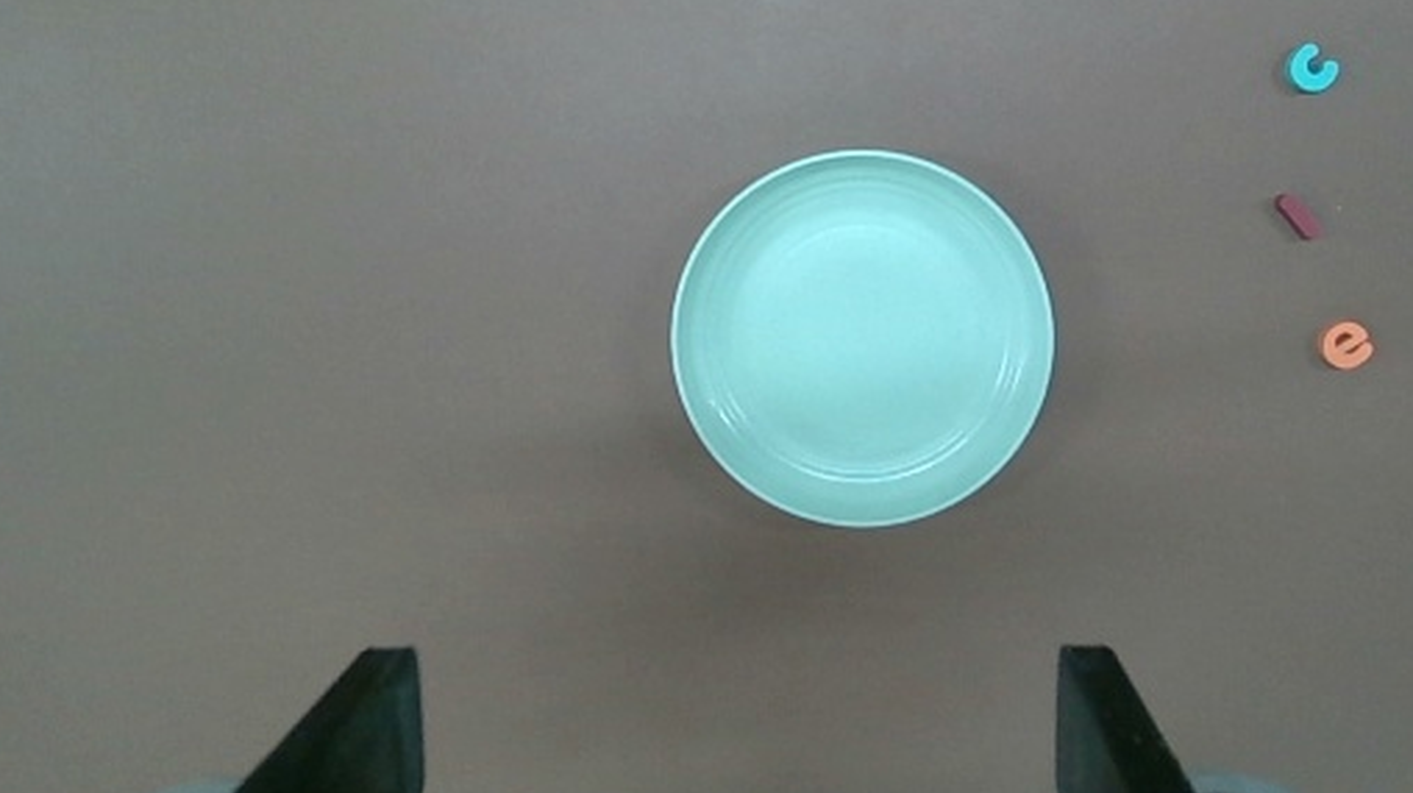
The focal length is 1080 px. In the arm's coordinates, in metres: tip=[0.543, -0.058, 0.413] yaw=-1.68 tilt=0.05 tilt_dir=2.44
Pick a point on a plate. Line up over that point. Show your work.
Plate: at (860, 318)
Going straight down, the gripper lands at: (810, 281)
Offset right in the picture ≈ 0.026 m
Offset up in the picture ≈ -0.020 m
Picture right, in the arm's axes = (cos(yaw), sin(yaw)) = (cos(-1.68), sin(-1.68)) = (-0.109, -0.994)
Picture up, in the arm's axes = (-sin(yaw), cos(yaw)) = (0.994, -0.109)
Move = offset right × picture right + offset up × picture up = 0.026 × (-0.109, -0.994) + (-0.020) × (0.994, -0.109) = (-0.023, -0.024) m
Target = tip + move = (0.543, -0.058) + (-0.023, -0.024) = (0.520, -0.082) m
Length of the move = √((-0.023)² + (-0.024)²) = 0.033 m
Lined up already (within 0.02 m)? 0.033 ≥ 0.02, so no
